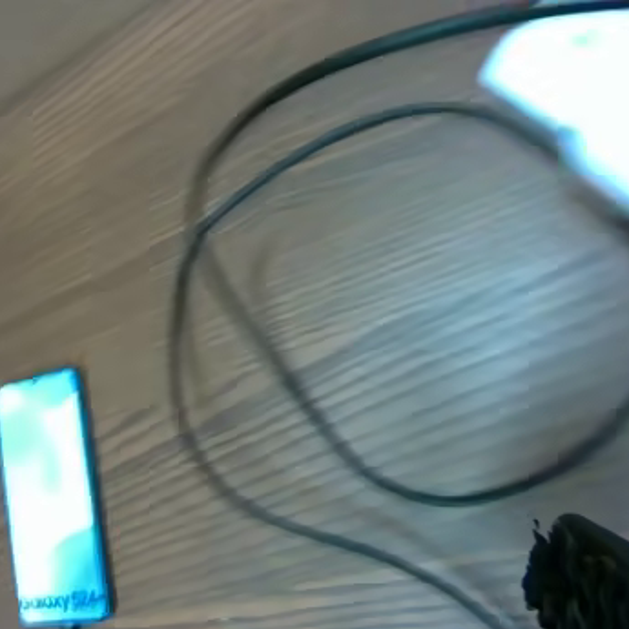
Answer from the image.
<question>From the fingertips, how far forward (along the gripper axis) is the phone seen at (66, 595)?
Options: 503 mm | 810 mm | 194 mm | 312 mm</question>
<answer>194 mm</answer>
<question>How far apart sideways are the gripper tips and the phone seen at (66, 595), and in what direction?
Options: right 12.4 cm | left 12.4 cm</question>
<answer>left 12.4 cm</answer>
